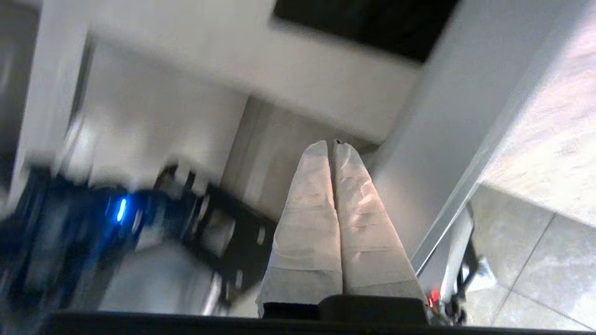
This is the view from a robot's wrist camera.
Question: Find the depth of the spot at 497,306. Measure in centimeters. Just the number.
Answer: 105

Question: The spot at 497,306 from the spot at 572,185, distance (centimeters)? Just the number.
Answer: 98

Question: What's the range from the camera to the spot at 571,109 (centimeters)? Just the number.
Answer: 30

